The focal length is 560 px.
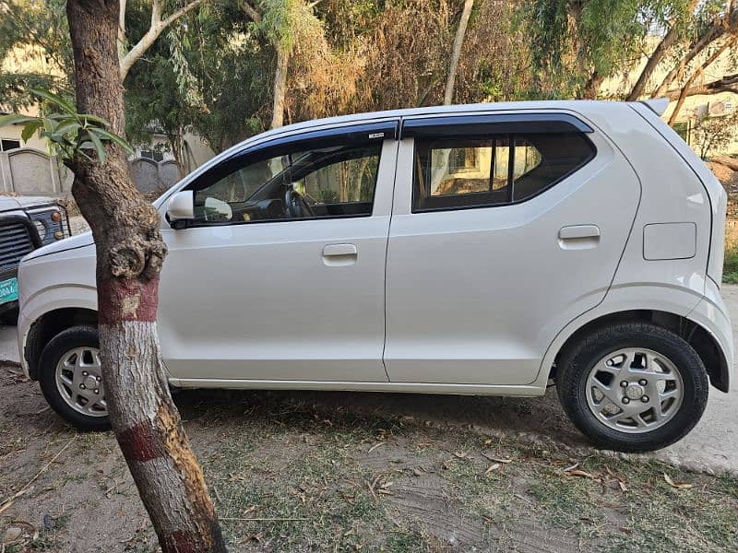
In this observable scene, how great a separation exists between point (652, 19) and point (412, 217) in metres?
6.81

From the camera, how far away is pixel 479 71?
10.1m

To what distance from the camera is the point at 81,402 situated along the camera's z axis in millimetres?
3604

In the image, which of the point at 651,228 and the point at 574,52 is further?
the point at 574,52

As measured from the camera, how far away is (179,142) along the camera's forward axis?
15398 millimetres

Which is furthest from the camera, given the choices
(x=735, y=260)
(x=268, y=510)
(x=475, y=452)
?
(x=735, y=260)

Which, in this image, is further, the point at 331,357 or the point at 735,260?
the point at 735,260

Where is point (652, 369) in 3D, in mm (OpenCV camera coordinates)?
(1483, 485, 2924)

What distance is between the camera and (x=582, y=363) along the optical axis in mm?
2967

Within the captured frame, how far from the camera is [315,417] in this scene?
3.70 m

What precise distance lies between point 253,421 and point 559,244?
2.22 meters

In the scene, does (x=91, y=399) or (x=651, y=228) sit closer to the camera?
(x=651, y=228)

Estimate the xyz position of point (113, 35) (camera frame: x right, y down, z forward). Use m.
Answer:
(-0.87, -0.82, 1.91)

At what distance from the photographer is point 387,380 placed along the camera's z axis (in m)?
3.20

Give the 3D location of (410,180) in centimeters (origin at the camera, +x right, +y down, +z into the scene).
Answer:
(23, -54, 311)

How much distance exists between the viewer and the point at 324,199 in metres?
3.45

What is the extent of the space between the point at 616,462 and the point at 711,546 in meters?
0.69

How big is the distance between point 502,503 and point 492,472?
29 centimetres

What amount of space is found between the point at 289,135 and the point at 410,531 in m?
2.24

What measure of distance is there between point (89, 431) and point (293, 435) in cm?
136

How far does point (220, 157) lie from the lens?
11.1 ft

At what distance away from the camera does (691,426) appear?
2.92 meters

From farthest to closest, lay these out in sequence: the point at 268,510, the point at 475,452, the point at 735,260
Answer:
the point at 735,260 → the point at 475,452 → the point at 268,510
